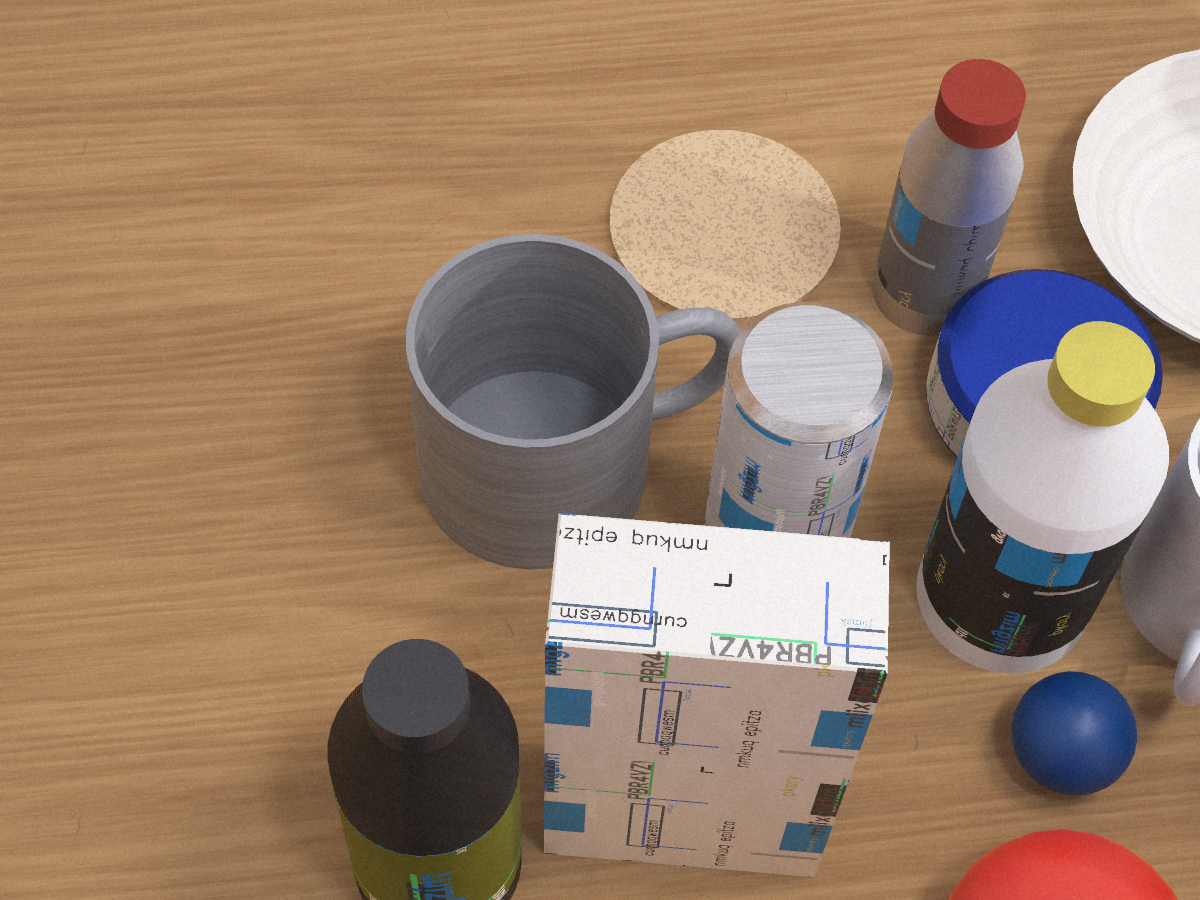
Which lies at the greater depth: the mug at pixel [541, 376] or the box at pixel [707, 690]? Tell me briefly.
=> The mug is further.
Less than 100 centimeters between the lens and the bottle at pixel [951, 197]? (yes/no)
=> Yes
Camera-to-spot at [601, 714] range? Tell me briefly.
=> Roughly 60.7 centimeters.
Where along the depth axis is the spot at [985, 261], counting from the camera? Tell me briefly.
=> It's roughly 79.3 centimeters from the lens.
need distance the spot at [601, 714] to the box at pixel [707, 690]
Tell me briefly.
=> About 3.8 centimeters apart.
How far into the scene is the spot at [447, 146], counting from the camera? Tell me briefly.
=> About 87.0 centimeters.
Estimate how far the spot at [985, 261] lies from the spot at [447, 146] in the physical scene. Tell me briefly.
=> That's roughly 23.1 centimeters.
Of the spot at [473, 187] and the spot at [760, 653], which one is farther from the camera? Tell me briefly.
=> The spot at [473, 187] is further.
